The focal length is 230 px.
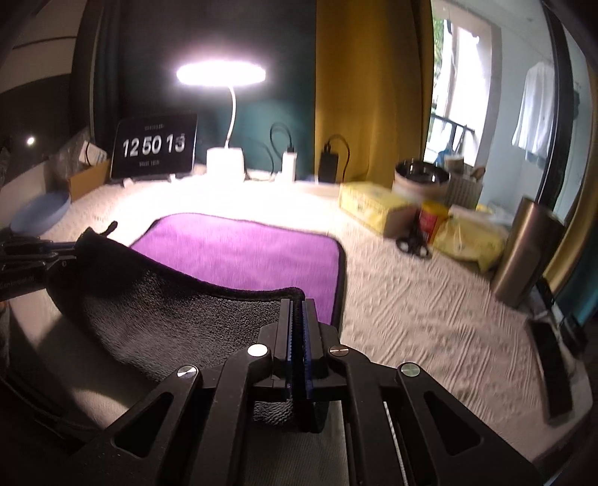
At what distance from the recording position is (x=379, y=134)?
43.8 centimetres

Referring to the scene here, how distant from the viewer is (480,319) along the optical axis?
0.21 m

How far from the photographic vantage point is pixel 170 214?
35.9 cm

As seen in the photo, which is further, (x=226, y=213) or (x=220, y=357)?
(x=226, y=213)

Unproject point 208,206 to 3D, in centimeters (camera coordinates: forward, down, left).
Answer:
(40.4, -7.1, 16.3)

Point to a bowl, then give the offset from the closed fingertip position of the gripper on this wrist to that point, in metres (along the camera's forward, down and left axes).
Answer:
(421, 176), offset (0.286, -0.179, -0.259)

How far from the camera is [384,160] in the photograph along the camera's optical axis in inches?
18.60

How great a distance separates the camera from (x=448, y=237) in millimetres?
315

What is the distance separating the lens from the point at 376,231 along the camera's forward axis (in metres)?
0.37

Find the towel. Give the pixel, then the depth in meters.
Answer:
(239, 254), 0.288 meters

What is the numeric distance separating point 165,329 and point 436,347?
0.24 metres

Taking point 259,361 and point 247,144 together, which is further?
point 247,144

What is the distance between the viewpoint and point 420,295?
249 millimetres

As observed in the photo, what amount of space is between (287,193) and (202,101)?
0.35m

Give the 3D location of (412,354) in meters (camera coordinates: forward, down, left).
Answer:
(0.181, 0.104, -0.110)

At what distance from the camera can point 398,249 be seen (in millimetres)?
335

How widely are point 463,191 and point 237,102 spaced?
54.8 cm

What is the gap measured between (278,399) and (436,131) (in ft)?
8.09

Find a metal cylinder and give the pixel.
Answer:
(523, 251)

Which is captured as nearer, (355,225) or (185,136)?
(355,225)
